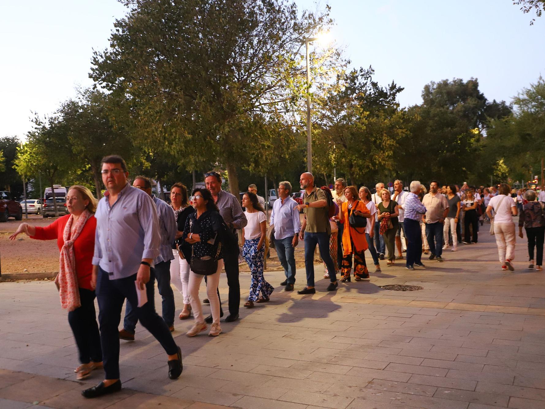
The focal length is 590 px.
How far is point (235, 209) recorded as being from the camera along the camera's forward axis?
7625mm

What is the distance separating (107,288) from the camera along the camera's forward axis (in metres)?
4.74

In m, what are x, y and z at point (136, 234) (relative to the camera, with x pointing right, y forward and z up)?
(-1.09, 4.77, -0.24)

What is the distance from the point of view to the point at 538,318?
7.11 meters

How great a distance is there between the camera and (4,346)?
6287mm

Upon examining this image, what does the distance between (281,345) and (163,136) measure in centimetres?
1494

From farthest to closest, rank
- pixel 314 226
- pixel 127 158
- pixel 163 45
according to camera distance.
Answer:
pixel 127 158
pixel 163 45
pixel 314 226

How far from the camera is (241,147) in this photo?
66.5ft

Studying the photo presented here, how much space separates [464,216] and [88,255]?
610 inches

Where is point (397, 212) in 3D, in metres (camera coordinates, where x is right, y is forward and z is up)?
(2.68, 12.75, -0.16)

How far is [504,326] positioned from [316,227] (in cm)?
340

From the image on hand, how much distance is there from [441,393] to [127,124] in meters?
20.1

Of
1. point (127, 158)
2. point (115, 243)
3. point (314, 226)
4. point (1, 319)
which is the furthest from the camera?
point (127, 158)

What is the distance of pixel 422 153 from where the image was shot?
4716 cm

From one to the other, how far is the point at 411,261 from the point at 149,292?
25.7ft

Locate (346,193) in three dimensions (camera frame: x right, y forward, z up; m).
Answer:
(1.34, 10.82, 0.19)

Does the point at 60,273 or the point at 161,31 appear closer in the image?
the point at 60,273

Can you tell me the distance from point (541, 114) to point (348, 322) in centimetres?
3648

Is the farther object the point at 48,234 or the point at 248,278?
the point at 248,278

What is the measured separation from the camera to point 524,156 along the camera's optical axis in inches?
1551

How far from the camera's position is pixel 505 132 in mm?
41348

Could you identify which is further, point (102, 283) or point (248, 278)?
point (248, 278)

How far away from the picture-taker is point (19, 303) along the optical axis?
890 cm
